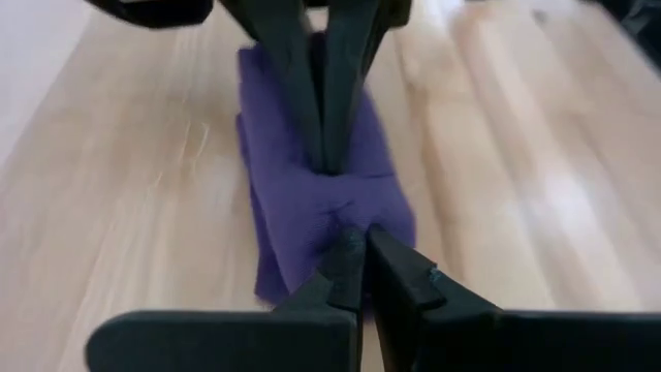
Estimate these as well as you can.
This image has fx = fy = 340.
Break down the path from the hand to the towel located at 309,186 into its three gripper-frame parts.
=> 1.8 cm left, 1.8 cm up, 1.0 cm forward
